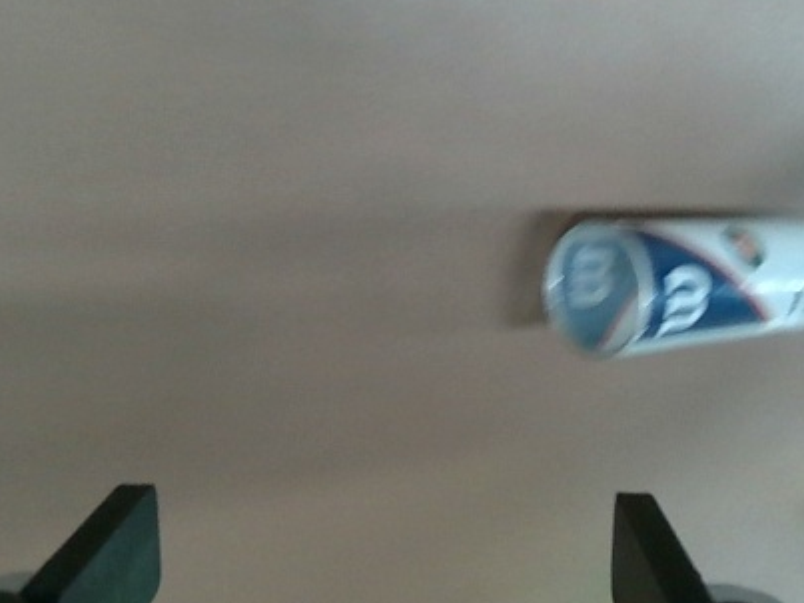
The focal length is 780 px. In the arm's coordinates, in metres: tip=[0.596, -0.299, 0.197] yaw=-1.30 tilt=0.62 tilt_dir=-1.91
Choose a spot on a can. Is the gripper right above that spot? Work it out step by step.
Can: pixel (635, 288)
Spot straight below the gripper: (167, 227)
Gap right in the picture ~ 0.215 m
Gap up in the picture ~ -0.066 m
Picture right, in the arm's axes = (cos(yaw), sin(yaw)) = (cos(-1.30), sin(-1.30)) = (0.267, -0.964)
Picture up, in the arm's axes = (-sin(yaw), cos(yaw)) = (0.964, 0.267)
Move = gap right * picture right + gap up * picture up = 0.215 * (0.267, -0.964) + (-0.066) * (0.964, 0.267) = (-0.006, -0.225) m
Target = tip + move = (0.596, -0.299) + (-0.006, -0.225) = (0.590, -0.524) m
Distance to move = sqrt((-0.006)**2 + (-0.225)**2) = 0.225 m
Lined up (within 0.02 m)? 0.225 >= 0.02, so no
